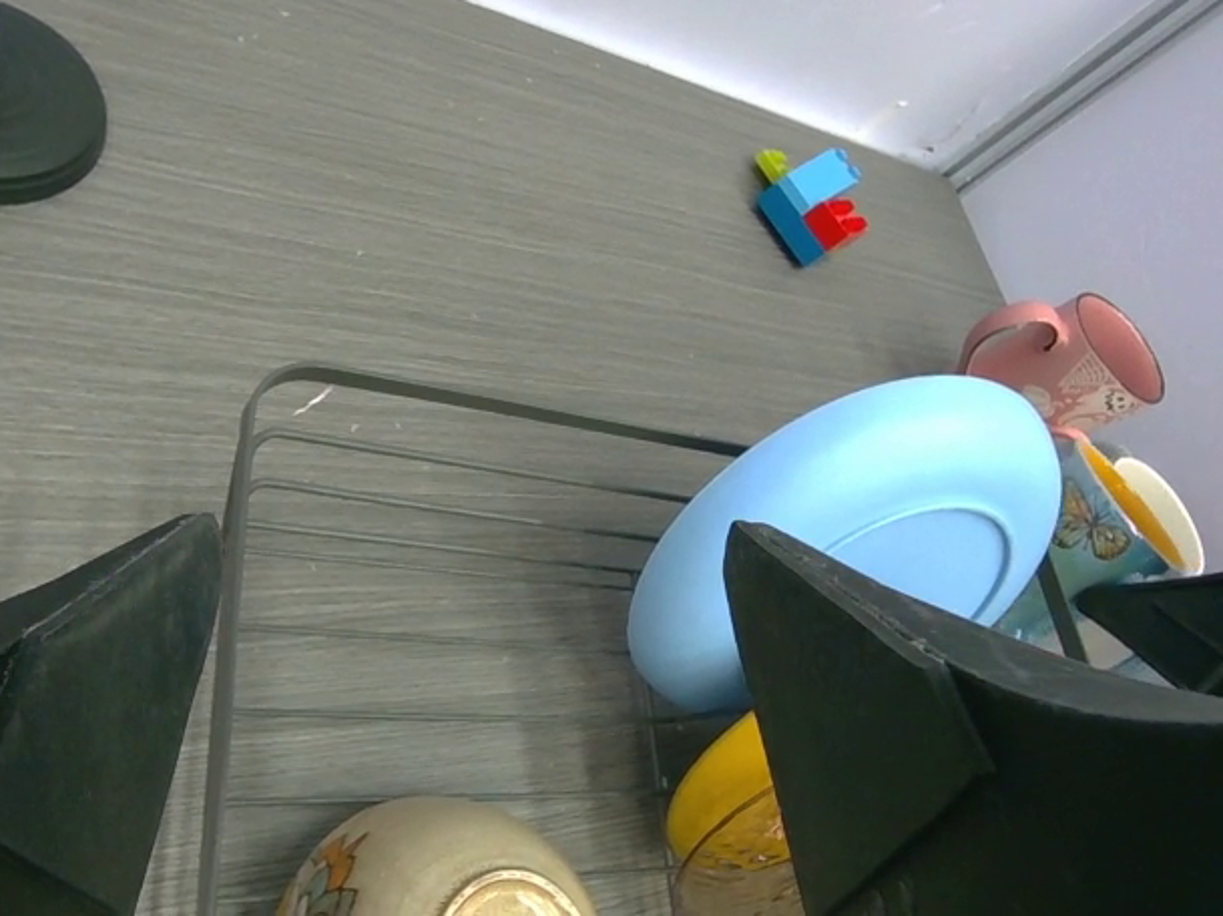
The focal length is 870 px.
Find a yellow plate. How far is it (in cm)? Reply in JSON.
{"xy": [725, 780], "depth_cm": 32.3}
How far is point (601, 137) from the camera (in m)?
0.606
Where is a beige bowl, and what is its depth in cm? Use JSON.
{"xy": [424, 856], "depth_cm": 26.1}
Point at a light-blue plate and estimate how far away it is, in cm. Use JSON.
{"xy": [908, 479], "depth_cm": 31.4}
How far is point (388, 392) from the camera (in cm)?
42.6
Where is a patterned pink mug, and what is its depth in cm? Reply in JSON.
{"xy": [1069, 354], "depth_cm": 56.7}
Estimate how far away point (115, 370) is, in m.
0.364
